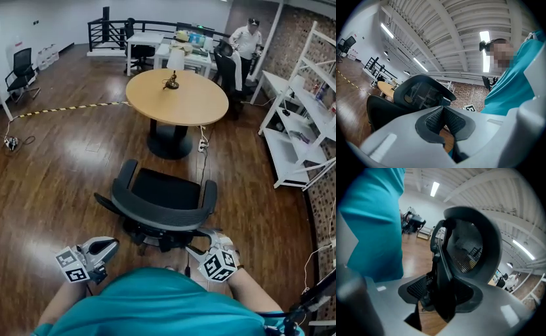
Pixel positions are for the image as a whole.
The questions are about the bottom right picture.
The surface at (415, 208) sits two hundred fifty-five centimetres from the camera.
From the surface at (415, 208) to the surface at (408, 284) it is four hundred twenty-six centimetres.
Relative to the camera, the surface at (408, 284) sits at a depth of five centimetres.
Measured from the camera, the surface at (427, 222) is three hundred eighteen centimetres away.
